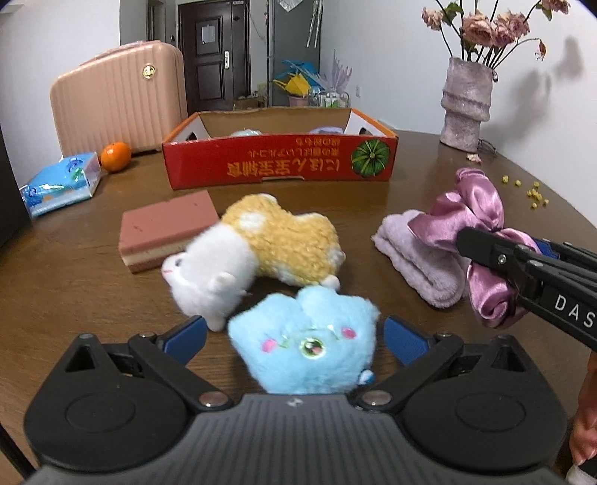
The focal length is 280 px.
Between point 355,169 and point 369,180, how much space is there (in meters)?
0.032

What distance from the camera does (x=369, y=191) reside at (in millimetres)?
370

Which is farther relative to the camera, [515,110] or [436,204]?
[515,110]

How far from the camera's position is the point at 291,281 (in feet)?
0.687

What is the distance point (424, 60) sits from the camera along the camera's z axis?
942 millimetres

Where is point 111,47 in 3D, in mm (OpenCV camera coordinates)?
(-1736, -1895, 1646)

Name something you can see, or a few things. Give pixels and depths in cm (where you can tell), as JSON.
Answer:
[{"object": "counter", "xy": [75, 298], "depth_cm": 20.5}, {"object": "red cardboard box", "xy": [280, 160], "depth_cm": 36.1}, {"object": "folded lilac cloth", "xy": [414, 261], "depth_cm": 21.4}, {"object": "blue plush toy", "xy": [304, 343]}, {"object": "pink layered sponge", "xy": [163, 231], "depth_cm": 23.4}]

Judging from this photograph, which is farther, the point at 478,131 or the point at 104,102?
the point at 478,131

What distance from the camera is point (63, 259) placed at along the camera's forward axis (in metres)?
0.247

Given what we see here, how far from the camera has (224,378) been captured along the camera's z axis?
0.163 metres

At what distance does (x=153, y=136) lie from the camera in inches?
19.13

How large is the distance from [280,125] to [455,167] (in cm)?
37.3

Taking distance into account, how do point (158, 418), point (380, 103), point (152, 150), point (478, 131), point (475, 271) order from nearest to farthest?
1. point (158, 418)
2. point (475, 271)
3. point (152, 150)
4. point (478, 131)
5. point (380, 103)

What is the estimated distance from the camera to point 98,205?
0.344 metres

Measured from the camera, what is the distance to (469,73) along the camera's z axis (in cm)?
46.8

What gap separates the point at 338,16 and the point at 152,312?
2.655 m

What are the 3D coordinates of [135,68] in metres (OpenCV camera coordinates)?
(-0.311, -0.350, 0.388)

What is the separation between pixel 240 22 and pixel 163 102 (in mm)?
4482
